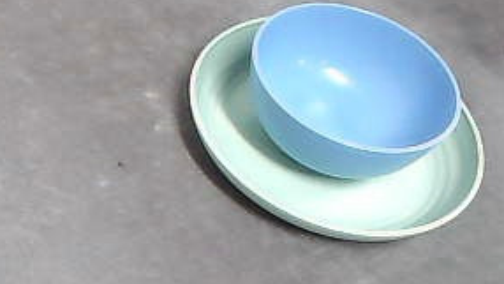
1. What's the distance from my viewpoint to the green plate?
0.515 meters.
2. I'm curious how wide the blue bowl is.
0.130 meters.
3. Quick one: depth of the blue bowl?
0.549 meters.
